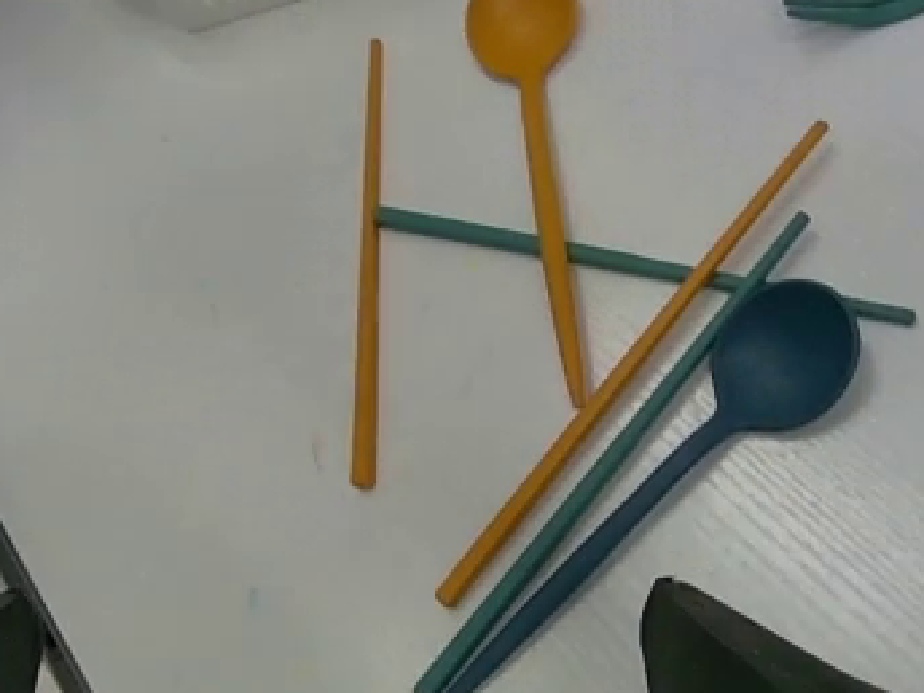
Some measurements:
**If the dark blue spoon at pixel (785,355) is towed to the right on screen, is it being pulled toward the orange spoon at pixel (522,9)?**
no

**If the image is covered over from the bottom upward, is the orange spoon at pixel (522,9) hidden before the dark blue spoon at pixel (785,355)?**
no

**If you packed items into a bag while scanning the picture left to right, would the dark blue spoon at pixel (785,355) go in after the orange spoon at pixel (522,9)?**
yes

